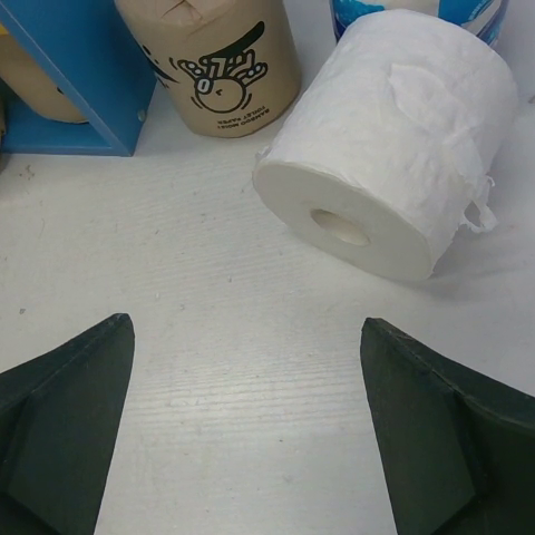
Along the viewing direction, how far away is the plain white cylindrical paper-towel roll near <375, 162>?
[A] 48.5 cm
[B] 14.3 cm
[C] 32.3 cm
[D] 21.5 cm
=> D
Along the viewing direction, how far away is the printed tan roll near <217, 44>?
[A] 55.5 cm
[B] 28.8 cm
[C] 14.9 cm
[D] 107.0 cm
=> B
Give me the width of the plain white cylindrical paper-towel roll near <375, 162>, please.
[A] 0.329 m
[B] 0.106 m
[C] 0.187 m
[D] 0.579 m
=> B
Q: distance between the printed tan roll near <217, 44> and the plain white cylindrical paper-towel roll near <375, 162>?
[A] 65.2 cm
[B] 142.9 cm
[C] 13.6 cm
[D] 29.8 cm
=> C
